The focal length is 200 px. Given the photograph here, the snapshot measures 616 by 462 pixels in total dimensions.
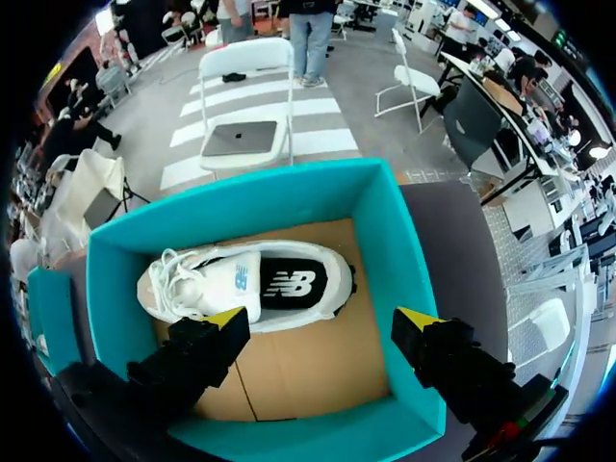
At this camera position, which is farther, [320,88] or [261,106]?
[320,88]

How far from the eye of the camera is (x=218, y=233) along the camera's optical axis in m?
0.244

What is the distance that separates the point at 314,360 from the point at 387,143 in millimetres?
1515

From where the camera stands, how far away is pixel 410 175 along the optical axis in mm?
1309

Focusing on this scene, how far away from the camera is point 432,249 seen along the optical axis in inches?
12.22

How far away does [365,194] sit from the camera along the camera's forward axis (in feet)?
0.756

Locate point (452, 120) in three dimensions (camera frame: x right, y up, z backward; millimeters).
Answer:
(741, 657, -832)

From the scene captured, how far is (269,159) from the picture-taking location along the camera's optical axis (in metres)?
0.714

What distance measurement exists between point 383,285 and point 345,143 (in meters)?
1.304

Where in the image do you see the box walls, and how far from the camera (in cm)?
[385,242], 20.3 cm

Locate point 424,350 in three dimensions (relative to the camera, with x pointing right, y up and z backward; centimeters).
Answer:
(4.5, -5.0, -7.0)

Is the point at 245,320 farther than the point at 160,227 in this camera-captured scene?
No

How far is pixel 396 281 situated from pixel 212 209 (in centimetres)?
20.1

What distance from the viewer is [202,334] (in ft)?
0.213

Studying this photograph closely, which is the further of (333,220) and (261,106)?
(261,106)

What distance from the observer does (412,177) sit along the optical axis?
1308 mm

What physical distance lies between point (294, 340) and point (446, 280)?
26.3cm

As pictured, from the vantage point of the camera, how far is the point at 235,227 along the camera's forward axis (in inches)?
9.50
